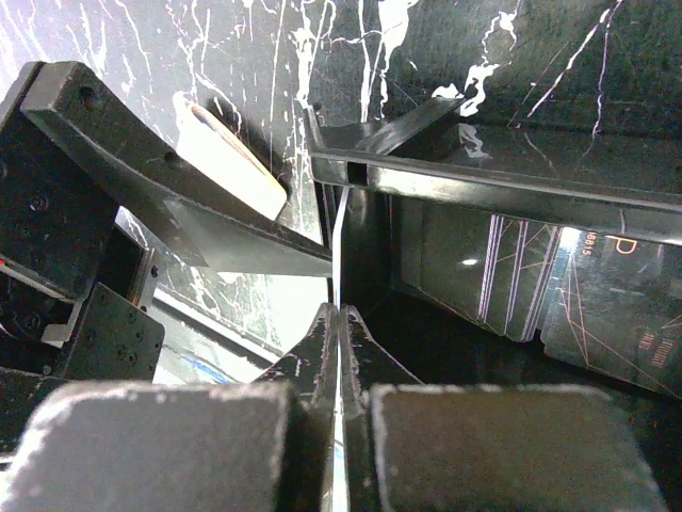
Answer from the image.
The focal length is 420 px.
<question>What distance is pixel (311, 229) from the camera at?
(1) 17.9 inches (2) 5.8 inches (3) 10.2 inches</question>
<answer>3</answer>
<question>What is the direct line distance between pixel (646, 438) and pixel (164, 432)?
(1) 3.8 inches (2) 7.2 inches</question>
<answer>2</answer>
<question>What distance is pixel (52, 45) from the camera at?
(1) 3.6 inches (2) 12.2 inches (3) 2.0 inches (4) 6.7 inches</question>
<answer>2</answer>
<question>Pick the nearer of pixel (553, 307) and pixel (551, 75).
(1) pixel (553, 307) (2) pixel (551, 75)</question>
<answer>2</answer>
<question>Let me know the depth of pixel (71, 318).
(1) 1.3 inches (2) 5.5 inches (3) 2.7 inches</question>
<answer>2</answer>
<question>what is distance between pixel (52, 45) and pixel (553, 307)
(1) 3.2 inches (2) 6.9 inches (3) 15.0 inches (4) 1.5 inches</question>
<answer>3</answer>
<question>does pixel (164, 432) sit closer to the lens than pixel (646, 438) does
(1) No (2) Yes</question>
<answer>2</answer>
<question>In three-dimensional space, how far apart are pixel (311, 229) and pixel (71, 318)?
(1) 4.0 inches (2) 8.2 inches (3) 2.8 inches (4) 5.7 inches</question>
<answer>4</answer>
